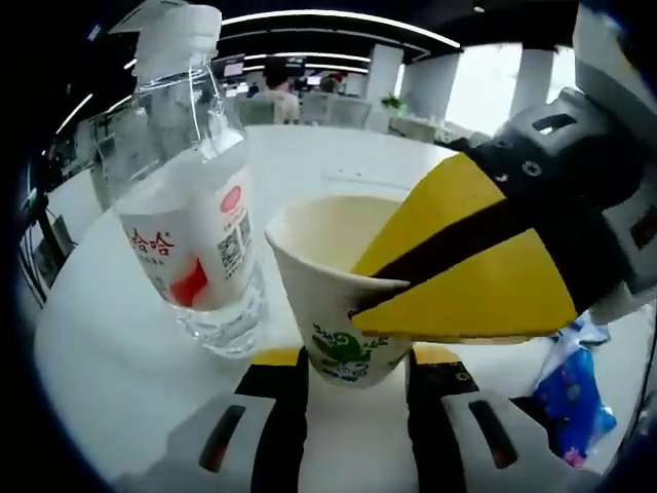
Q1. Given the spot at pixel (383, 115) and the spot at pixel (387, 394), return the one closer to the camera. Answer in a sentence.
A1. That's the spot at pixel (387, 394).

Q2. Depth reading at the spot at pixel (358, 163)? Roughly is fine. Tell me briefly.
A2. 17in from the camera.

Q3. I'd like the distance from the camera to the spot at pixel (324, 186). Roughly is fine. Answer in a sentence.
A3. The camera is 13in from the spot at pixel (324, 186).

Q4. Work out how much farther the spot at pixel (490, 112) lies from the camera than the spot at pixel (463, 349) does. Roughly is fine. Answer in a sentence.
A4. The spot at pixel (490, 112) is farther by 84in.

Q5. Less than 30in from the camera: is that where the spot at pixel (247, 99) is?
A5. no

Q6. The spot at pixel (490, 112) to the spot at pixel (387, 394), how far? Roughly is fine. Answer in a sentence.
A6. They're about 148in apart.

